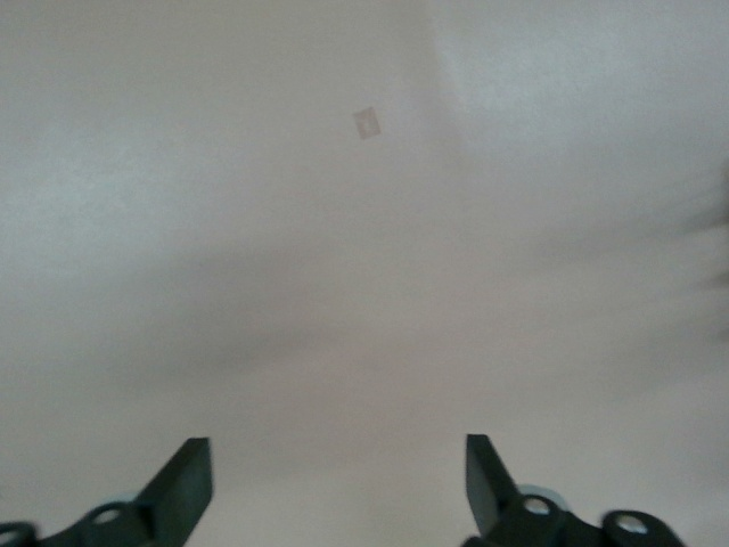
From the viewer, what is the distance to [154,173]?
49.2 cm

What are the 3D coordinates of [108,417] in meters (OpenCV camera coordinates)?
(-0.336, 0.181, 0.568)

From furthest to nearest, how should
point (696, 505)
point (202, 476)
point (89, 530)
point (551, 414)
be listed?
point (696, 505) > point (551, 414) > point (202, 476) > point (89, 530)

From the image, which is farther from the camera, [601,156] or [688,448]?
[688,448]

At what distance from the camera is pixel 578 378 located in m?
0.563

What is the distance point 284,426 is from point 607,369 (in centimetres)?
42.3

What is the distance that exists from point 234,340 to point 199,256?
110 millimetres

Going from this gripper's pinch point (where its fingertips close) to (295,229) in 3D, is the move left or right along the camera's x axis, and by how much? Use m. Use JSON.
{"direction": "left", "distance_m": 0.073}

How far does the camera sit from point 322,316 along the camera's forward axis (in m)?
0.537

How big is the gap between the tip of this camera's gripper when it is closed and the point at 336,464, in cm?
46.6

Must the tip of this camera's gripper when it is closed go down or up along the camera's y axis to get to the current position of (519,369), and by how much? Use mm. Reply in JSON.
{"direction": "down", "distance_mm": 54}

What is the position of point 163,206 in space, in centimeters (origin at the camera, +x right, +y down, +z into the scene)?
(-23.3, -8.2, 50.1)

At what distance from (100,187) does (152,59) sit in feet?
0.497

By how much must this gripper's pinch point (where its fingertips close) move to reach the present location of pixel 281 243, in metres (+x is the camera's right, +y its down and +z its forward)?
(-0.090, -0.103, 0.350)

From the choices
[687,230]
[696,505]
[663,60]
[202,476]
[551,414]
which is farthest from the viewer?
[696,505]

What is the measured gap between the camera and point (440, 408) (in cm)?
57.1

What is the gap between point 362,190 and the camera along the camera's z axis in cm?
50.0

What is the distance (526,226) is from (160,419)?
1.705ft

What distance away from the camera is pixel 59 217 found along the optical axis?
50.3cm

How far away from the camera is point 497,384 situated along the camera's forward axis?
1.849 feet

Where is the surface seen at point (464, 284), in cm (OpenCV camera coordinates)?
(11.5, 0.7, 53.0)

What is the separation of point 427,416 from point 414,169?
31.3 cm

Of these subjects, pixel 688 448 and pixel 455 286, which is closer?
pixel 455 286

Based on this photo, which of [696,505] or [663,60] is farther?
[696,505]

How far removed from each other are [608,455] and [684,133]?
415 mm

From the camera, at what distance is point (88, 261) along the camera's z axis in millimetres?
516

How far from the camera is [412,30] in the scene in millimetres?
459
